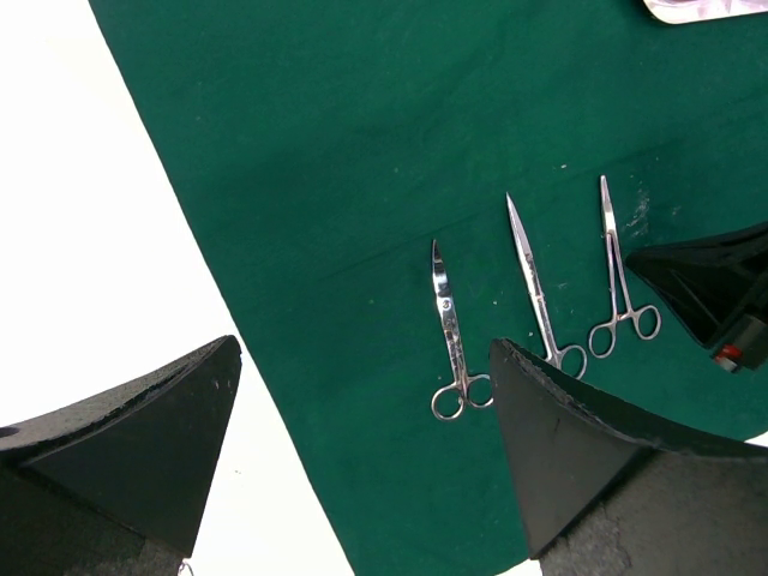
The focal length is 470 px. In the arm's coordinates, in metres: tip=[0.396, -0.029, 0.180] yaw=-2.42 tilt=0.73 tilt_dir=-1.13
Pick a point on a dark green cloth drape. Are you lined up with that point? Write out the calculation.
Dark green cloth drape: at (334, 135)
Spot straight below the gripper: (316, 274)
Offset right in the image ≈ 0.012 m
Offset up in the image ≈ 0.086 m
Image right, in the arm's axes = (cos(yaw), sin(yaw)) = (cos(-2.42), sin(-2.42)) = (-0.751, -0.661)
Image up, in the arm's axes = (-sin(yaw), cos(yaw)) = (0.661, -0.751)
Move = offset right * image right + offset up * image up = 0.012 * (-0.751, -0.661) + 0.086 * (0.661, -0.751) = (0.048, -0.073) m
Target = tip + move = (0.396, -0.029) + (0.048, -0.073) = (0.444, -0.102) m
Distance to move = sqrt(0.048^2 + (-0.073)^2) = 0.087 m
Lined up (within 0.02 m)? 0.087 >= 0.02, so no
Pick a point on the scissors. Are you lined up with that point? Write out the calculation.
Scissors: at (462, 381)
Spot straight below the gripper: (316, 274)
Offset right in the image ≈ 0.104 m
Offset up in the image ≈ -0.081 m
Image right, in the arm's axes = (cos(yaw), sin(yaw)) = (cos(-2.42), sin(-2.42)) = (-0.751, -0.661)
Image up, in the arm's axes = (-sin(yaw), cos(yaw)) = (0.661, -0.751)
Move = offset right * image right + offset up * image up = 0.104 * (-0.751, -0.661) + (-0.081) * (0.661, -0.751) = (-0.132, -0.008) m
Target = tip + move = (0.396, -0.029) + (-0.132, -0.008) = (0.264, -0.037) m
Distance to move = sqrt((-0.132)^2 + (-0.008)^2) = 0.132 m
Lined up (within 0.02 m)? 0.132 >= 0.02, so no
